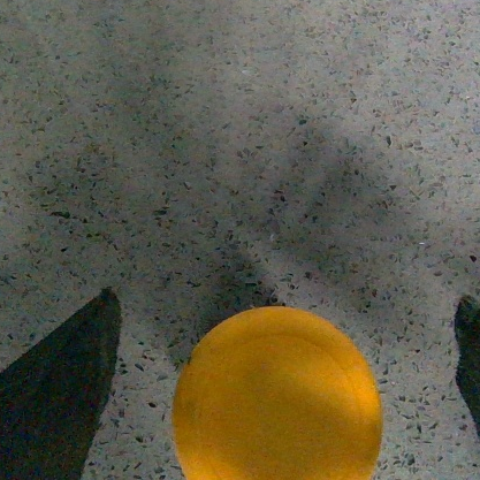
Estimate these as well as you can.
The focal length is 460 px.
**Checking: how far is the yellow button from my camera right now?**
80 mm

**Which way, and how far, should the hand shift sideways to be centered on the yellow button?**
3 mm to the left

